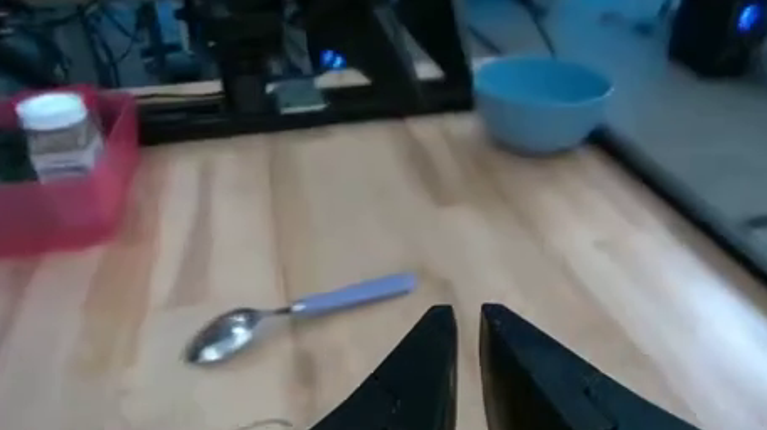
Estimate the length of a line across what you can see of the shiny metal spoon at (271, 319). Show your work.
Real size ~ 15.2 cm
Edge pixels: (186, 351), (394, 274)
Size in the image = sqrt((394 - 186)**2 + (351 - 274)**2) = 222 px
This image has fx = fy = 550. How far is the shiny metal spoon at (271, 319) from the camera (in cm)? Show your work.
Depth = focal length * real size / size in the image = 550 * 15.2 / 222 = 37.7 cm
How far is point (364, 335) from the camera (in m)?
0.37
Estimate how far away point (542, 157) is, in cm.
58.5
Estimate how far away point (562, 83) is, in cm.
62.1
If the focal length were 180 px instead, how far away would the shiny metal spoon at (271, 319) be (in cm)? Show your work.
Depth = focal length * real size / size in the image = 180 * 15.2 / 222 = 12.3 cm
